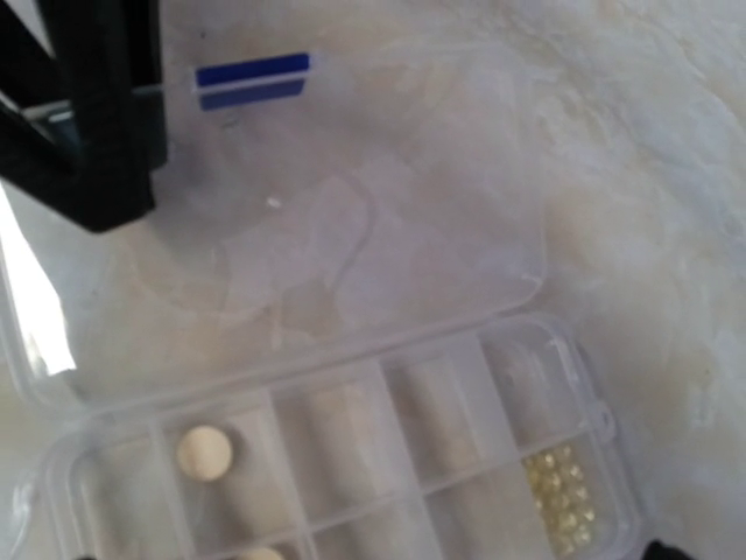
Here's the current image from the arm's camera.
Horizontal position check: is the pill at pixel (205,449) right or left of the lid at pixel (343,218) in the image?
Options: right | left

left

Answer up or down. In the frame, which way is the lid from the pill?
Options: up | down

up

